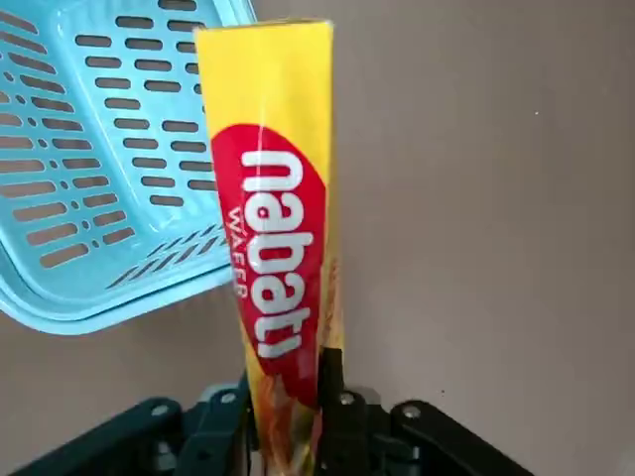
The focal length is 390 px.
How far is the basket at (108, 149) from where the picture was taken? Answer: 40.8 centimeters
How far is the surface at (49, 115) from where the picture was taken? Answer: 34.7 centimeters
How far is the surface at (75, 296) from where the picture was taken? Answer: 28.1 centimeters
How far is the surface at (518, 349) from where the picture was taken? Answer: 46.1 centimeters
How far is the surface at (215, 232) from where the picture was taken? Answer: 35.3 centimeters
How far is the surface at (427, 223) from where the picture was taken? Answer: 43.0 centimeters
